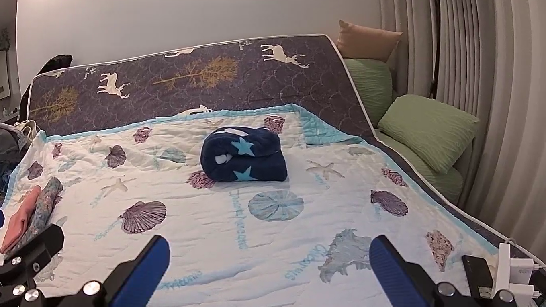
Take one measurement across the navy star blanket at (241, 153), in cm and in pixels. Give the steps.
Real size ~ 19.4 cm
Endpoints: (201, 154), (282, 153)
Apparent size = sqrt((282 - 201)**2 + (154 - 153)**2) = 81 px
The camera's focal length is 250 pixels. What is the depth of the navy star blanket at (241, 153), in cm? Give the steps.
Distance from the camera = focal length * real size / apparent size = 250 * 19.4 / 81 = 59.9 cm
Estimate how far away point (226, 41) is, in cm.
132.1
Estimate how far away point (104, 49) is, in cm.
120.7
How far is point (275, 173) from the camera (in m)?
0.579
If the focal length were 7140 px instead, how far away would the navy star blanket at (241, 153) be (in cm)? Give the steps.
Distance from the camera = focal length * real size / apparent size = 7140 * 19.4 / 81 = 1710.1 cm
